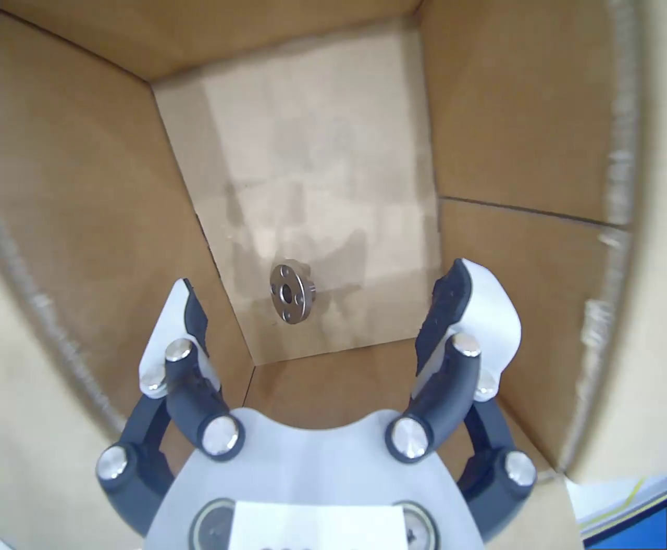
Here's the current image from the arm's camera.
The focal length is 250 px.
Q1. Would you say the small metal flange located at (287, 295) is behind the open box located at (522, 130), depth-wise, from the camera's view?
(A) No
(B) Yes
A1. B

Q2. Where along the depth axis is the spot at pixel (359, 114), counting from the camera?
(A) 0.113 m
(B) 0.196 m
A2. B

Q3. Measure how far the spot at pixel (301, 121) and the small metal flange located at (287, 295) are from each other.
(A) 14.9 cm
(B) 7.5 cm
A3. A

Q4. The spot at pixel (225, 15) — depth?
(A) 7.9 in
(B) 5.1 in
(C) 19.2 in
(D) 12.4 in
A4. B

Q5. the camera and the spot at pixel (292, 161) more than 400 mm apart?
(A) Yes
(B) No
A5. B

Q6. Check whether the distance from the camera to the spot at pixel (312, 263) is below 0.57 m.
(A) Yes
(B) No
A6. A

